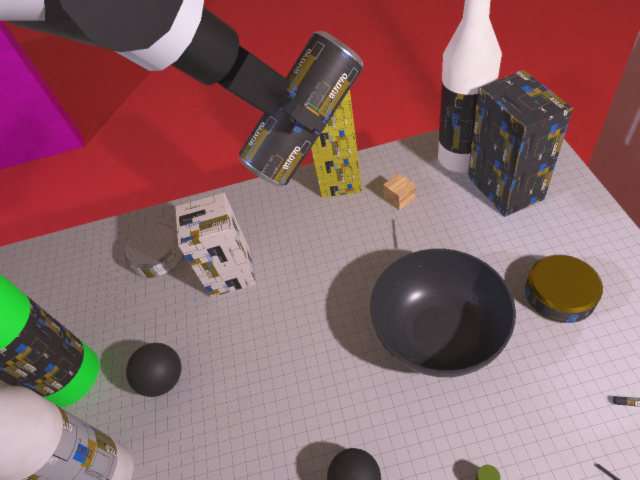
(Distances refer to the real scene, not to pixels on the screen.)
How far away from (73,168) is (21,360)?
62.65 inches

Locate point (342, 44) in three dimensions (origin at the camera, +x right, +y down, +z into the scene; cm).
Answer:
(1.9, -16.3, 40.9)

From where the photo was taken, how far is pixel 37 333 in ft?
1.830

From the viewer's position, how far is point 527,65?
190.6 centimetres

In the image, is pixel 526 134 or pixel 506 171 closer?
pixel 526 134

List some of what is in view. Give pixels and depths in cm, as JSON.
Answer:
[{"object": "box", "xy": [516, 141], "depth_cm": 61.6}]

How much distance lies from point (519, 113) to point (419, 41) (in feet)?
5.492

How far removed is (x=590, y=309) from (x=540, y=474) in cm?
20.1

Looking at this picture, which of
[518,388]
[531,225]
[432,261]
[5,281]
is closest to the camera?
[5,281]

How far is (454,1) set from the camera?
7.441 ft

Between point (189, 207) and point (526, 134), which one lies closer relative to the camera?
point (526, 134)

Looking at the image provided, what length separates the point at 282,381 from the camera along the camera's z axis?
2.032ft

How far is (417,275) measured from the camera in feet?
2.124

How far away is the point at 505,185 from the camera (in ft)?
2.239

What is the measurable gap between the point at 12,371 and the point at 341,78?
0.484 metres

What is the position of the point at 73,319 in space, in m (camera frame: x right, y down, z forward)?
(-0.366, 0.118, 0.727)

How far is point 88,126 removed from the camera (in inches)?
82.82

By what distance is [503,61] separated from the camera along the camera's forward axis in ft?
6.376
